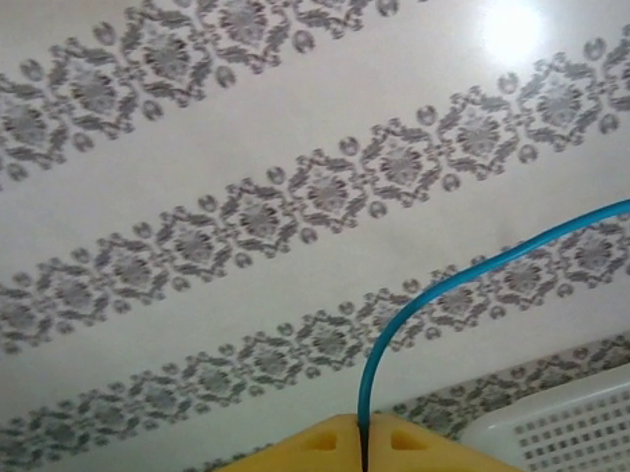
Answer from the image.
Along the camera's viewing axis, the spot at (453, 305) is 452 millimetres out.
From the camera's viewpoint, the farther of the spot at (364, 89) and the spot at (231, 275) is the spot at (231, 275).
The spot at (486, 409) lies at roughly 510 millimetres from the camera.
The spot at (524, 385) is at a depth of 492 millimetres.
